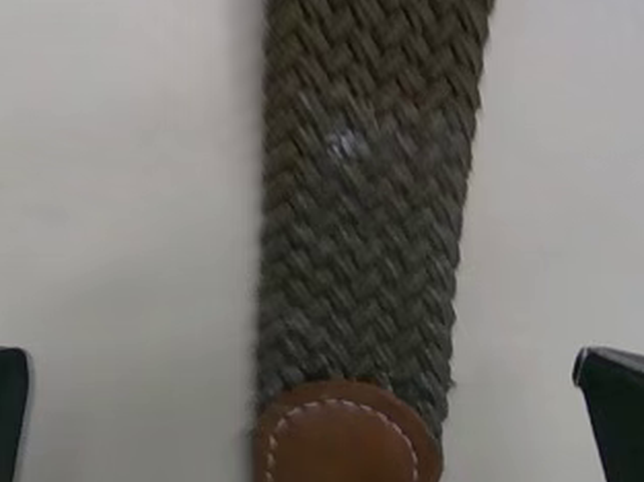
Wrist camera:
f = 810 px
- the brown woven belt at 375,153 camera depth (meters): 0.115
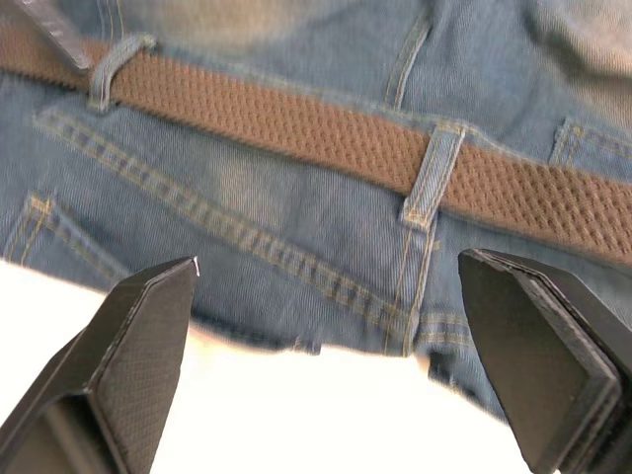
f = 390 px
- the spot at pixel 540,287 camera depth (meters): 0.071
